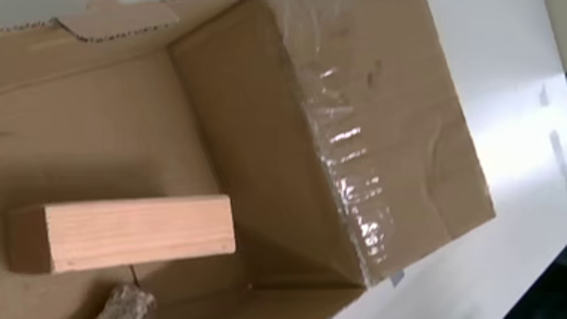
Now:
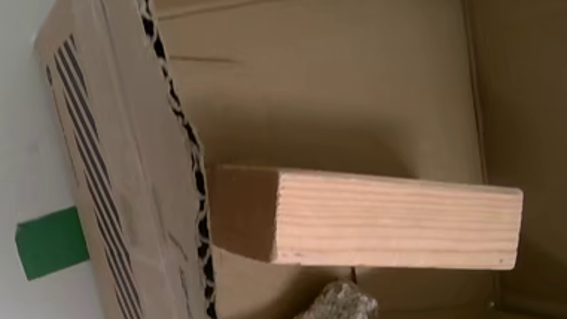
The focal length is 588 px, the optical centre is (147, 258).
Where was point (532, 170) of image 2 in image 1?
[247, 181]
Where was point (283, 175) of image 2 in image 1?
[47, 208]
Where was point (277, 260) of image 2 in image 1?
[55, 270]
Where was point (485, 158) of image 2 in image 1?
[218, 177]
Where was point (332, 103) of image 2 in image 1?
[92, 154]
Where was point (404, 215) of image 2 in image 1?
[144, 224]
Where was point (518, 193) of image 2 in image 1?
[226, 197]
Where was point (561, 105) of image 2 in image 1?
[248, 134]
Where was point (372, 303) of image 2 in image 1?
[150, 297]
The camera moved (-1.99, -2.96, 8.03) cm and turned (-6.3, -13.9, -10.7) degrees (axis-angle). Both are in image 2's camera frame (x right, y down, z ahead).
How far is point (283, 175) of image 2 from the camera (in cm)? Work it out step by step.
Same point in image 1: (47, 208)
Lens distortion: small
Corrected for the turn = (47, 208) rotated by (6.3, 13.9, 10.7) degrees = (207, 138)
Parallax in x = 207 − 283 = -76 px
Pixels from centre = 207 − 147 = 60 px
Depth = (focal length × move right − pixels from centre × move ahead) ÷ parallax = (588 × (-1.99) − 60 × 8.03) ÷ (-76) = (-1170.12 − 481.8) ÷ (-76) = -1651.92 ÷ (-76) = 21.7 cm
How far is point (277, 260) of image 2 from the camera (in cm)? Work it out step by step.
Same point in image 1: (55, 270)
Lens distortion: small
Corrected for the turn = (55, 270) rotated by (6.3, 13.9, 10.7) degrees = (203, 201)
Parallax in x = 203 − 277 = -74 px
Pixels from centre = 203 − 147 = 56 px
Depth = (focal length × move right − pixels from centre × move ahead) ÷ parallax = (588 × (-1.99) − 56 × 8.03) ÷ (-74) = (-1170.12 − 449.68) ÷ (-74) = -1619.8 ÷ (-74) = 21.9 cm
